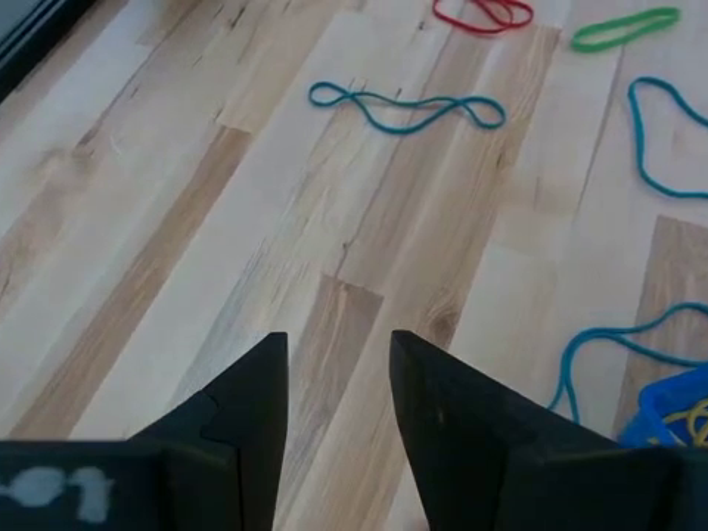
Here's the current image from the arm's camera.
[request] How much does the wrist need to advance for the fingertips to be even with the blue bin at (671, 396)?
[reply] About 7.3 cm.
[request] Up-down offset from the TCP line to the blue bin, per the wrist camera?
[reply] Down 6.2 cm.
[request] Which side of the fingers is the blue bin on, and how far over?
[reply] Right 14.6 cm.
